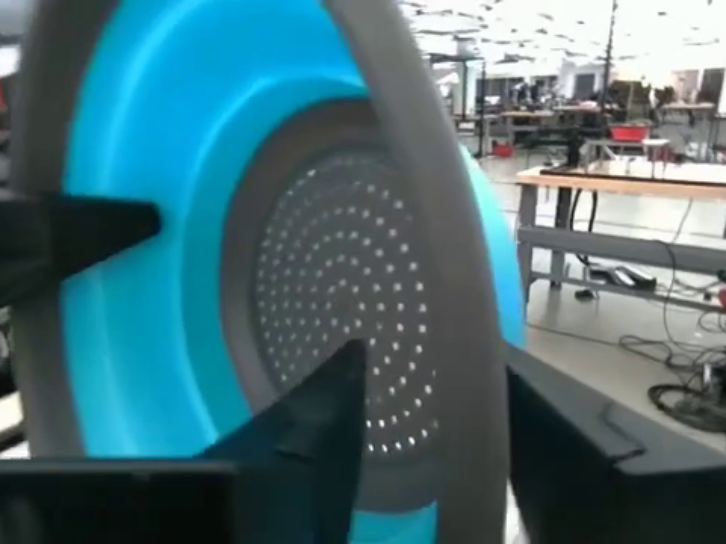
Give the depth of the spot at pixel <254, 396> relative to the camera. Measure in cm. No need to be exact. Somewhere near 18 cm.
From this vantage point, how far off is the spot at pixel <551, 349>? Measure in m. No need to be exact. 2.48 m or so.
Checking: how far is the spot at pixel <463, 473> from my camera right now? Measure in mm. Estimated at 74 mm.
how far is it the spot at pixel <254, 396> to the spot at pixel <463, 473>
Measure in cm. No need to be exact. That's roughly 12 cm.
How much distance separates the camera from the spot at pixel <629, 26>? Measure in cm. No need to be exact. It's 392 cm away.
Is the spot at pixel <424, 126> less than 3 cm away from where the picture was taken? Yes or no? No.
